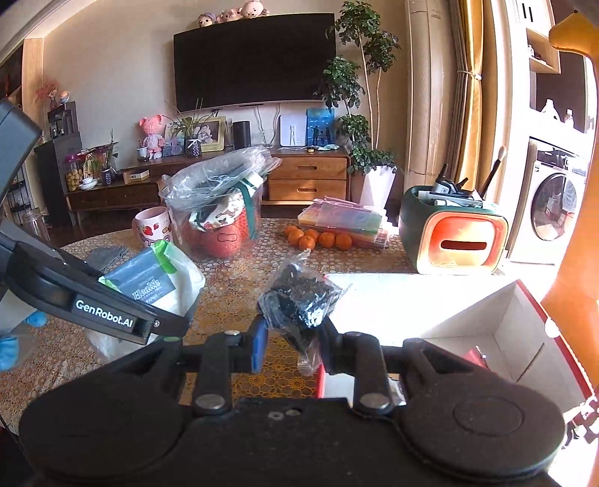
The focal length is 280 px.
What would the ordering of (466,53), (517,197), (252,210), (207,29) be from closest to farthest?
(252,210) → (466,53) → (517,197) → (207,29)

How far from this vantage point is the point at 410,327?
1.149ft

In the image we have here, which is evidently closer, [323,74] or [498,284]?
[498,284]

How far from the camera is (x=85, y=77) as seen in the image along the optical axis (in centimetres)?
169.3

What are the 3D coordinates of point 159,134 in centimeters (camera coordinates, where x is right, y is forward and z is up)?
(-111.9, 197.2, 100.8)

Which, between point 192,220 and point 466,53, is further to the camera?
point 466,53

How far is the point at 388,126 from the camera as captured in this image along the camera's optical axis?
1.66 m

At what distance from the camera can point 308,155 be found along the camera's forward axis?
1693mm

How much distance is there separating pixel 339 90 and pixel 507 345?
1688 mm

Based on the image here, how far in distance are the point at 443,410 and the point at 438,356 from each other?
32mm

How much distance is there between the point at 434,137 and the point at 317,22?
43.53 inches

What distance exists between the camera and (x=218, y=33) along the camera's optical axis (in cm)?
148.6

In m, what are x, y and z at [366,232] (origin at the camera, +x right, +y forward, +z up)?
(0.156, 0.586, 0.052)

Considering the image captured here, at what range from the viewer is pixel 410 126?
1.53m

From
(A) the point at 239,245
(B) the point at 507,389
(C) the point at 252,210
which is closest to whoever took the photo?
(B) the point at 507,389

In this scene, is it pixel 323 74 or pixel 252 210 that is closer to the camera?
pixel 252 210

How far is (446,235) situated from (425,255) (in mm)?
52

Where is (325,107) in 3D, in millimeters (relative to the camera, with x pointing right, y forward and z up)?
(224, 1803, 1067)

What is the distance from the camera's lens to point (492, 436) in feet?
0.12

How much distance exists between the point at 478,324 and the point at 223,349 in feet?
1.29

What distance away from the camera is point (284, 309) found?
5.18 inches

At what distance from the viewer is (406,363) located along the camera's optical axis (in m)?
0.08

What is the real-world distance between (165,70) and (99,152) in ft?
3.11
